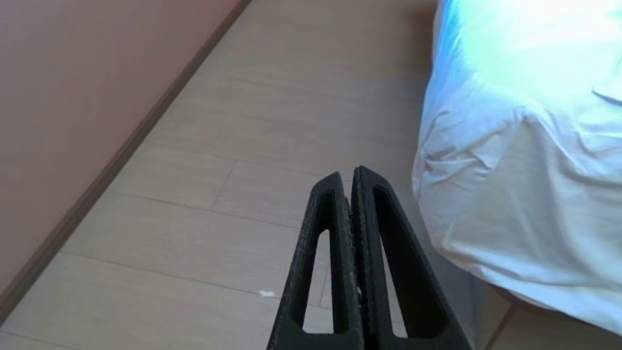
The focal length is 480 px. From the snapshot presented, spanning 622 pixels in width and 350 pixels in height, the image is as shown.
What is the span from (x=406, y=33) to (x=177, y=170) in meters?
1.184

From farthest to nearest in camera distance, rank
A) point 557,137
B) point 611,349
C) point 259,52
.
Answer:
point 259,52, point 611,349, point 557,137

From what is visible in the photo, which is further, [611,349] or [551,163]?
[611,349]

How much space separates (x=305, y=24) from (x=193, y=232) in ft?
3.918

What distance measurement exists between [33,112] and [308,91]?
2.873 feet

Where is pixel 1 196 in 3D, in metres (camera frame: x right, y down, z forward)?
(-0.545, 0.038, 0.843)

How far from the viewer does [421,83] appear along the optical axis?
1.687m

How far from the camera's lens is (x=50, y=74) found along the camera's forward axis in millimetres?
929

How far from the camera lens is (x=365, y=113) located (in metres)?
1.517

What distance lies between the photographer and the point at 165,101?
1438mm

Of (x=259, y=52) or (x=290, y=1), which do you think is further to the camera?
(x=290, y=1)

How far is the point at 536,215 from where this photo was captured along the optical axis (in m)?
0.579

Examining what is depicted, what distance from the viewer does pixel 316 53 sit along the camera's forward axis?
1806 millimetres

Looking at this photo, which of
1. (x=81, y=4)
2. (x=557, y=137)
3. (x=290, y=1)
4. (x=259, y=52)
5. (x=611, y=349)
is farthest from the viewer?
(x=290, y=1)

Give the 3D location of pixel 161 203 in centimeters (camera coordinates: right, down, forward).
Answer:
(-35.5, 6.9, 114.8)

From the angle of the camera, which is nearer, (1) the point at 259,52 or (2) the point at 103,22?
(2) the point at 103,22

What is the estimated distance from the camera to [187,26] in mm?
1526

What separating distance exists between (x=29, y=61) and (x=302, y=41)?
1.151 meters

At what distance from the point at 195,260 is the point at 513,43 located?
733mm

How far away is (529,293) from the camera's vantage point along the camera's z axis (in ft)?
2.009

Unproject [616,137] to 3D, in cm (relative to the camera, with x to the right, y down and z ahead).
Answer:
(32.7, -3.9, 52.2)

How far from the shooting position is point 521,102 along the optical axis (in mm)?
534

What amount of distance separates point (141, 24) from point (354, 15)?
42.94 inches
